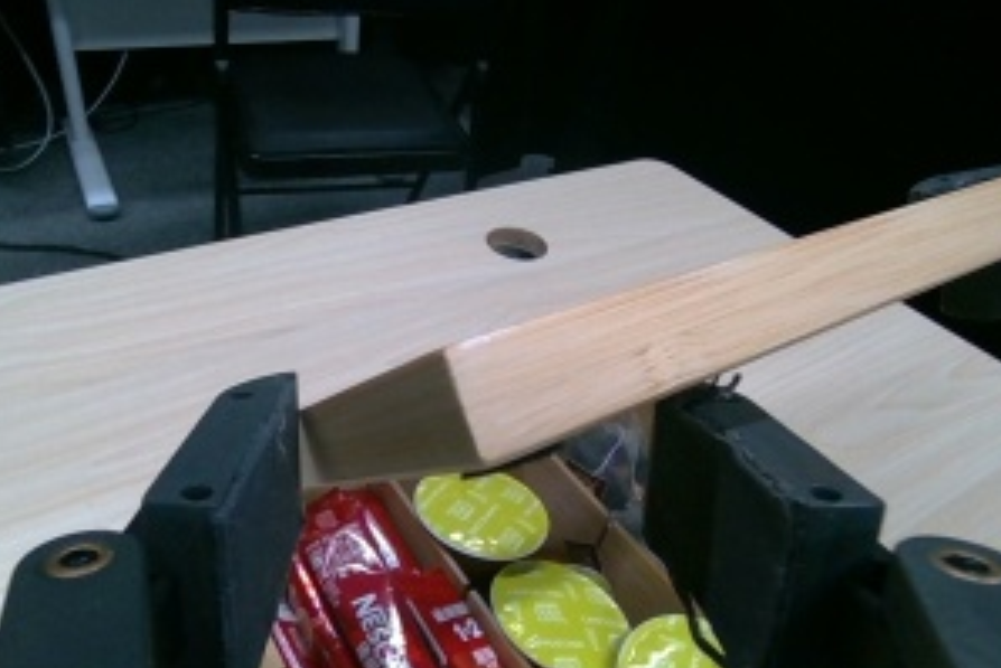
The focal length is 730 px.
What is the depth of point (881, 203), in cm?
112.6
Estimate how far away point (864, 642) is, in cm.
7.0
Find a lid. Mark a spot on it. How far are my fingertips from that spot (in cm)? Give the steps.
Where the fingertips would meet: at (478, 445), depth ≈ 11.4 cm
Lid: at (482, 511), depth ≈ 28.0 cm
Ahead = object depth − fingertip depth = 28.0 − 11.4 = 16.6 cm
Right of the fingertips ≈ 1.5 cm
Down from the fingertips ≈ 3.7 cm
Distance = √(ahead² + right² + down²) = √(16.6² + 1.5² + 3.7²) = 17.1 cm
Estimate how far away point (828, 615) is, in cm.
7.3
